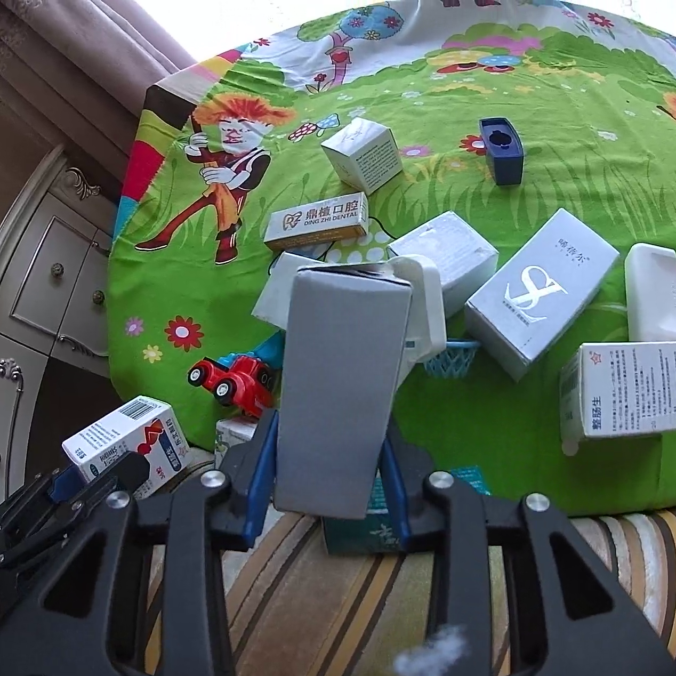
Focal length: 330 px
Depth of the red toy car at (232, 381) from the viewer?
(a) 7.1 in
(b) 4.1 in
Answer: a
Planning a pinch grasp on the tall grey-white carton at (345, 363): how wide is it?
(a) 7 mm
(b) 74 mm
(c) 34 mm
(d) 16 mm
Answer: c
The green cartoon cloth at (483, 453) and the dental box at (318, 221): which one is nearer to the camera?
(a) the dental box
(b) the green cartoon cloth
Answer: b
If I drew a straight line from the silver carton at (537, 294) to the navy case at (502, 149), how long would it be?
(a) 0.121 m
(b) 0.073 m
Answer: a
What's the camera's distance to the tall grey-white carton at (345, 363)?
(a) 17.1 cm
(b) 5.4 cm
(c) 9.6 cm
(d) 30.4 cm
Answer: c
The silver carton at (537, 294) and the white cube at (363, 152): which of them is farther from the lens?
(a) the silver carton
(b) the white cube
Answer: b
